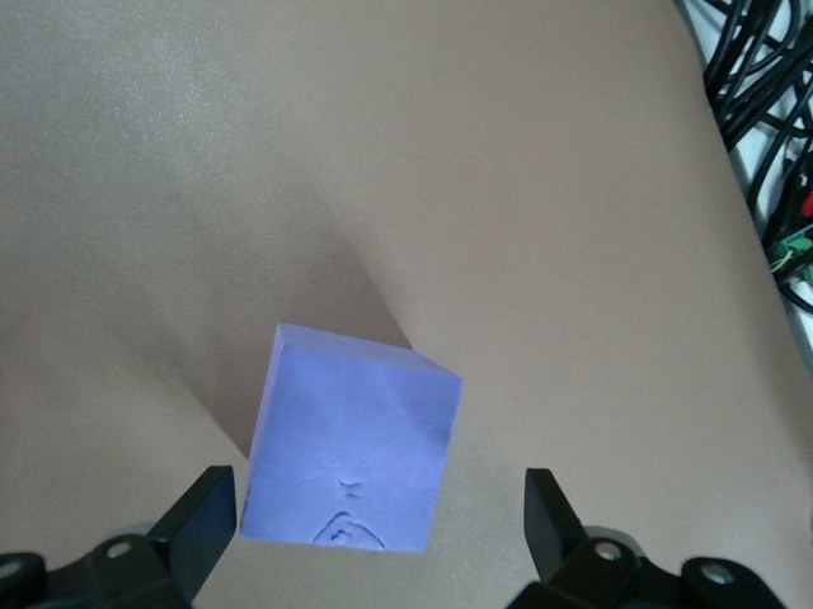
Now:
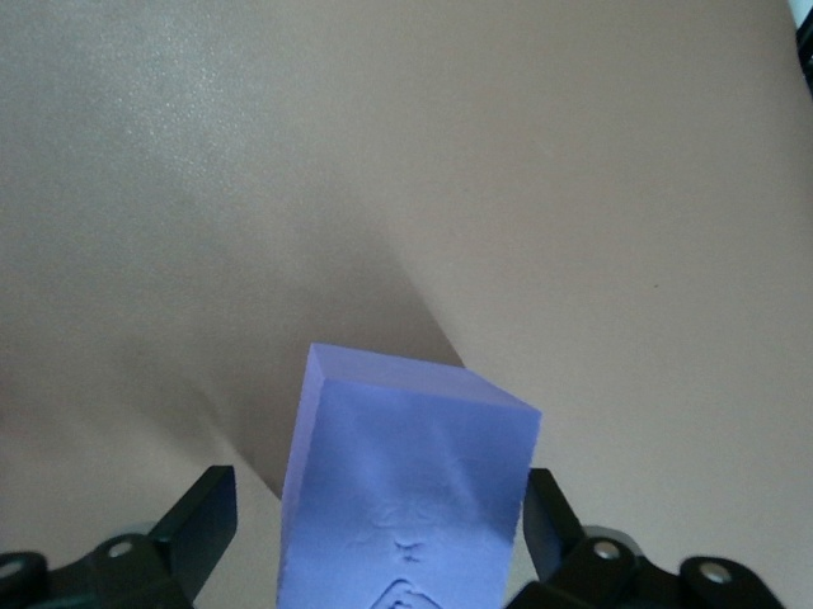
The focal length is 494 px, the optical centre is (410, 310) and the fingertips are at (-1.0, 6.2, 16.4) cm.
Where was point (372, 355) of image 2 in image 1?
[331, 335]
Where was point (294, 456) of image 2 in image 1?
[260, 415]
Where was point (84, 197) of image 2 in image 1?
[84, 190]
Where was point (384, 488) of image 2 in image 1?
[331, 436]
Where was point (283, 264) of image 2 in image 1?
[256, 254]
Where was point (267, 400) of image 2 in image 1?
[239, 371]
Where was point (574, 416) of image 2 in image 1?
[508, 395]
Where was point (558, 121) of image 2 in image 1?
[498, 139]
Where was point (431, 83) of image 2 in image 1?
[388, 103]
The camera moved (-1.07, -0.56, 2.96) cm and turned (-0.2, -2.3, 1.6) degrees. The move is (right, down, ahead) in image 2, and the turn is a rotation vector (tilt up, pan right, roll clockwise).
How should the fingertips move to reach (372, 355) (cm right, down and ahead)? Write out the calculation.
Same point in image 1: (331, 335)
Lens distortion: small
Corrected for the turn = (331, 335) rotated by (0.2, 2.3, -1.6) degrees = (352, 335)
Parallax in x = 352 - 372 = -20 px
Pixels from centre = 352 - 410 = -58 px
Depth = (focal length * move right - pixels from centre * move ahead) / parallax = (494 * (-1.07) - (-58) * 2.96) / (-20) = (-528.58 - (-171.68)) / (-20) = -356.9 / (-20) = 17.8 cm
Right of the camera = (x - centre x) * depth / focal length = (372 - 410) * 17.8 / 494 = -1.4 cm
Down from the camera = (y - centre y) * depth / focal length = (355 - 310) * 17.8 / 494 = 1.6 cm
Offset = (right, down, depth) - fingertips = (-1.4, 1.6, 17.8) - (-1.0, 6.2, 16.4) = (-0.4, -4.6, 1.4) cm
Between the fingers? no
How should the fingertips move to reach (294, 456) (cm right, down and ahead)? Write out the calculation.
Same point in image 1: (260, 415)
Lens distortion: small
Corrected for the turn = (260, 415) rotated by (0.2, 2.3, -1.6) degrees = (284, 416)
Parallax in y = 416 - 456 = -40 px
Pixels from centre = 416 - 310 = 106 px
Depth = (focal length * move down - pixels from centre * move ahead) / parallax = (494 * (-0.56) - 106 * 2.96) / (-40) = (-276.64 - 313.76) / (-40) = -590.4 / (-40) = 14.8 cm
Right of the camera = (x - centre x) * depth / focal length = (294 - 410) * 14.8 / 494 = -3.5 cm
Down from the camera = (y - centre y) * depth / focal length = (456 - 310) * 14.8 / 494 = 4.4 cm
Offset = (right, down, depth) - fingertips = (-3.5, 4.4, 14.8) - (-1.0, 6.2, 16.4) = (-2.5, -1.8, -1.6) cm
Between the fingers? no
